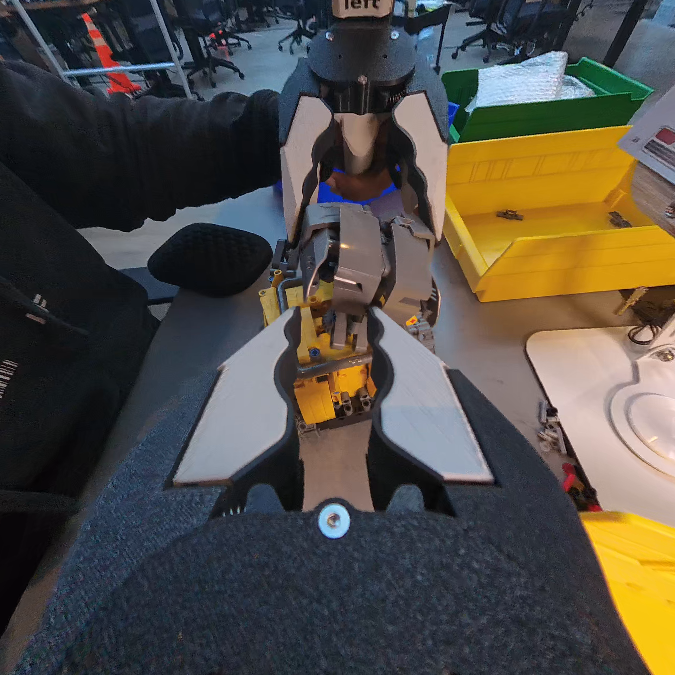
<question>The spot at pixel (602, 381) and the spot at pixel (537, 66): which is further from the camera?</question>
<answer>It would be the spot at pixel (537, 66).</answer>
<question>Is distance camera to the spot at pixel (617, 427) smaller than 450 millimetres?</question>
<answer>yes</answer>
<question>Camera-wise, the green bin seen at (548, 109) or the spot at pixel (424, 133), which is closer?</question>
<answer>The spot at pixel (424, 133), I think.</answer>
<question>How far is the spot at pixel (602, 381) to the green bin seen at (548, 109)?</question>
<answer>Estimated: 455 millimetres.</answer>
